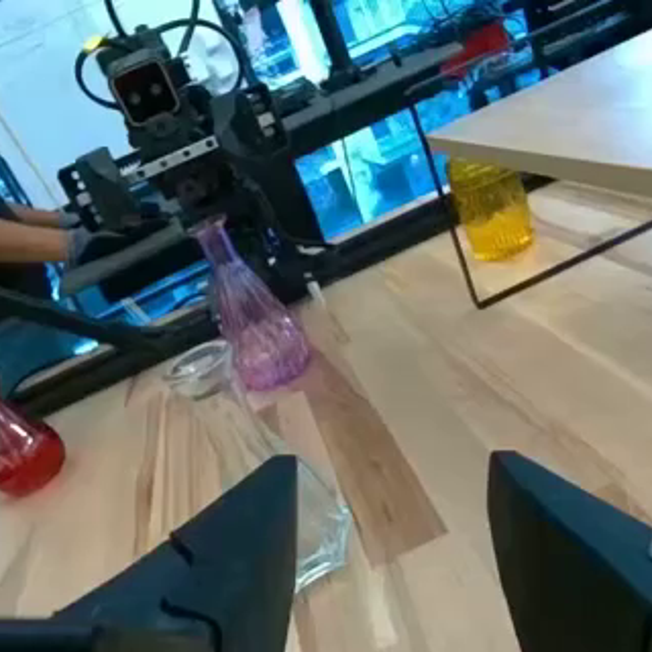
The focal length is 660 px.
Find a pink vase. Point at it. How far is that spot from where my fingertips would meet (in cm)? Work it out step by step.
Where the fingertips would meet: at (396, 479), depth ≈ 10.9 cm
Pink vase: at (263, 335), depth ≈ 56.2 cm
Ahead = object depth - fingertip depth = 56.2 - 10.9 = 45.3 cm
Right of the fingertips ≈ -6.9 cm
Down from the fingertips ≈ -4.6 cm
Distance = √(ahead² + right² + down²) = √(45.3² + (-6.9)² + (-4.6)²) = 46.1 cm
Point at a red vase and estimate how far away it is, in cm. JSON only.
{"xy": [23, 451], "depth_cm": 57.4}
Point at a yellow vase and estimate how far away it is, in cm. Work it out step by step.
Position in the image: (490, 194)
Opposite edges: (458, 213), (526, 198)
Apparent span = √((526 - 458)² + (213 - 198)²) = 70 px
Actual span ≈ 6.1 cm
Distance from the camera = focal length · actual span / apparent span = 660 · 6.1 / 70 = 57.5 cm
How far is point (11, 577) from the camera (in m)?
0.463
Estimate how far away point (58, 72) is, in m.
2.654
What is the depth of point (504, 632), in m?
0.271
